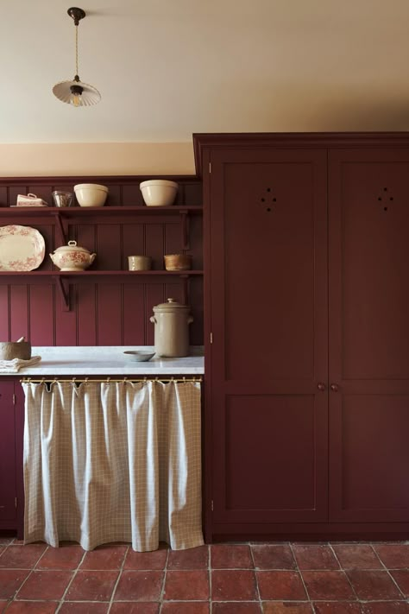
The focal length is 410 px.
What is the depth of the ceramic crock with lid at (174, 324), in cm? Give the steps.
Endpoints: (171, 298), (171, 358)
Actual size ≈ 37.4 cm
Size in the image = 358 − 298 = 60 px
Distance from the camera = focal length × actual size ÷ size in the image = 410 × 37.4 ÷ 60 = 255.6 cm
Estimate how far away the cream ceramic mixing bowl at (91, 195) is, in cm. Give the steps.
Endpoints: (73, 192), (108, 192)
Actual size ≈ 22.8 cm
Size in the image = 108 − 73 = 35 px
Distance from the camera = focal length × actual size ÷ size in the image = 410 × 22.8 ÷ 35 = 267.1 cm
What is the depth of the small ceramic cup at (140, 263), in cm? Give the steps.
Endpoints: (127, 263), (151, 263)
Actual size ≈ 15.5 cm
Size in the image = 151 − 127 = 24 px
Distance from the camera = focal length × actual size ÷ size in the image = 410 × 15.5 ÷ 24 = 264.8 cm
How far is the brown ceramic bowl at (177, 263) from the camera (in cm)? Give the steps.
Endpoints: (164, 263), (191, 261)
Actual size ≈ 17.8 cm
Size in the image = √((191 − 164)² + (263 − 261)²) = 27 px
Distance from the camera = focal length × actual size ÷ size in the image = 410 × 17.8 ÷ 27 = 270.3 cm
